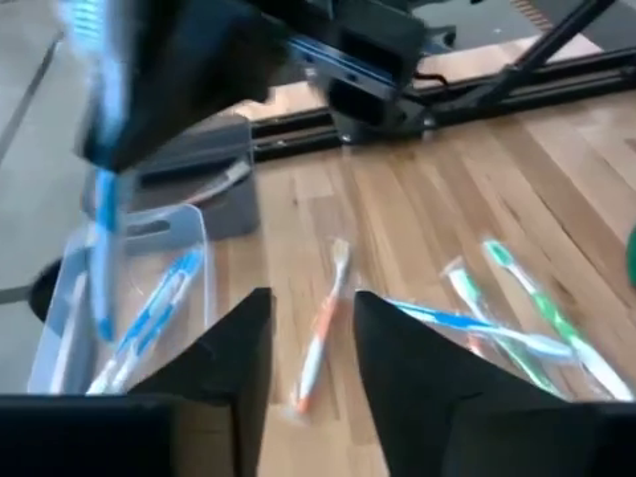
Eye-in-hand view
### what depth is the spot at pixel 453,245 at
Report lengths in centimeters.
Roughly 47 cm.

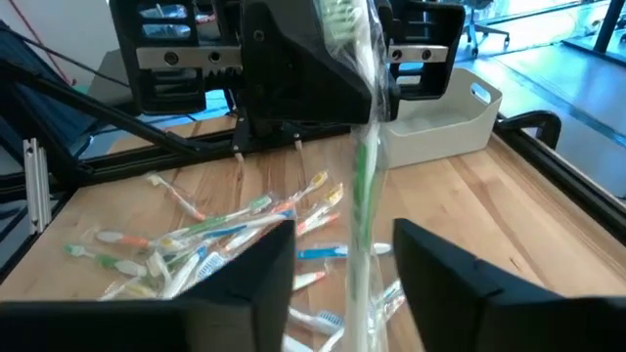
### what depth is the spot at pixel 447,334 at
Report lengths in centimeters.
Roughly 7 cm.

